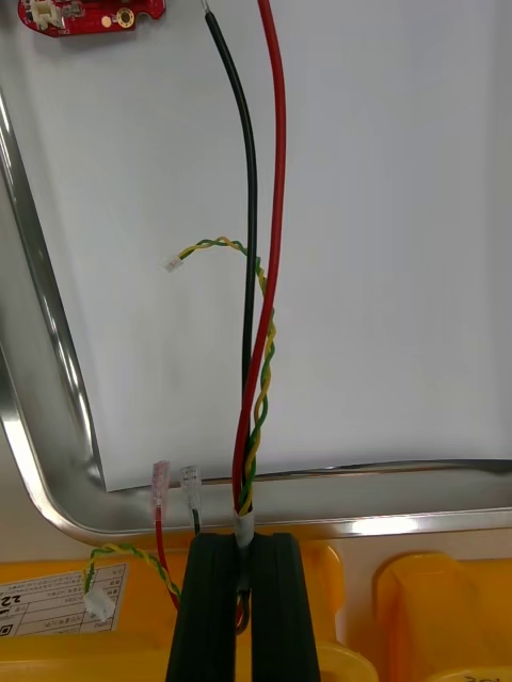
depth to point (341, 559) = 24 centimeters
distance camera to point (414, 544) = 23 centimeters
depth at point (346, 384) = 20 centimeters
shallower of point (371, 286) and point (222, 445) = point (371, 286)
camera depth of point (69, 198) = 18 centimeters
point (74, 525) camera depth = 20 centimeters
